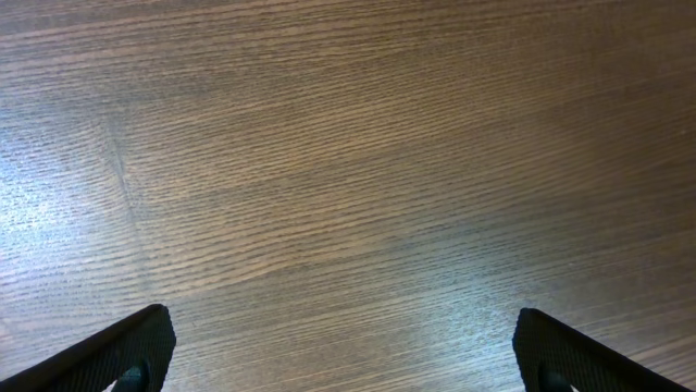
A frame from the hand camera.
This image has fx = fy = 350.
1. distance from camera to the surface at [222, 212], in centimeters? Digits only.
19.0
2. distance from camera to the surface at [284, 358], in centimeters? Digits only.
20.3
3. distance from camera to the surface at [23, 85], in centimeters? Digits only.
17.2
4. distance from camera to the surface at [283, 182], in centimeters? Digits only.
19.3
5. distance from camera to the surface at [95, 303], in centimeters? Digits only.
18.6
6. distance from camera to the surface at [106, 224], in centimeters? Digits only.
18.3
